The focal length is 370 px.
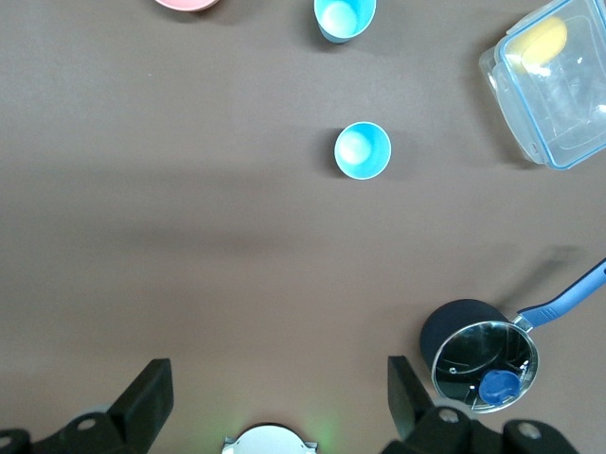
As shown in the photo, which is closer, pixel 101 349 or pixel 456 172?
pixel 456 172

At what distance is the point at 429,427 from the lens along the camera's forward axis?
3.94 inches

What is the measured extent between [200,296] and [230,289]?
0.055 m

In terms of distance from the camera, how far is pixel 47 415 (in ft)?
2.329

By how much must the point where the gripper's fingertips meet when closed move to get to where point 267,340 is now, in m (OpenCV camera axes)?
(-0.058, 0.142, 0.496)

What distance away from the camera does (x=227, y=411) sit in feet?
2.306

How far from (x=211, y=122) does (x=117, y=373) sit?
1.634 feet

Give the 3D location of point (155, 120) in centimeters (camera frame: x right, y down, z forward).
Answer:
(-22.9, -16.6, 55.9)

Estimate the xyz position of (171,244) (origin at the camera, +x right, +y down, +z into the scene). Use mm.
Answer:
(-223, 27, 612)

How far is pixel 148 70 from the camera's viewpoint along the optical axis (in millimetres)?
540

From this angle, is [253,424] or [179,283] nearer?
[179,283]

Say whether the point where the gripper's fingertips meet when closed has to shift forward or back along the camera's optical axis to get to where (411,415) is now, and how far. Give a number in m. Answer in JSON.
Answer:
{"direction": "back", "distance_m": 0.049}

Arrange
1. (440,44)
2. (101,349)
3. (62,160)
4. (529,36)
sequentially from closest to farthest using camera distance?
(529,36), (440,44), (62,160), (101,349)

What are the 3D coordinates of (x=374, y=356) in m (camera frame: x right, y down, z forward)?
(0.126, 0.234, 0.670)

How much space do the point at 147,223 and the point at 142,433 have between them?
528mm

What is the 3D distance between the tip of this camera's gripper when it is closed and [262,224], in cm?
44.9

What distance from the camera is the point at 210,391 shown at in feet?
2.261

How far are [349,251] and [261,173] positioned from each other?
0.193 metres

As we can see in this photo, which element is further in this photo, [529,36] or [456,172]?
[456,172]

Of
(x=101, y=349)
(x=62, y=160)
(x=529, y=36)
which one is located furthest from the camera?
(x=101, y=349)

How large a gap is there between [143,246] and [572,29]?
2.317 ft

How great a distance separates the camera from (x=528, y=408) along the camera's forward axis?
697 millimetres

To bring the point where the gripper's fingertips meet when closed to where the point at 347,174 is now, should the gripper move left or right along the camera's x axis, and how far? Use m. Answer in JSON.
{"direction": "right", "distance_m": 0.071}

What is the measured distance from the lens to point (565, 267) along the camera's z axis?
2.040 ft

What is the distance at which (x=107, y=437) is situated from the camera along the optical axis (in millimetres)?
97

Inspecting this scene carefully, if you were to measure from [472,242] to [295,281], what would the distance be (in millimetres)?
305

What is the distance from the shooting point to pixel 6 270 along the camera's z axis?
0.626 m
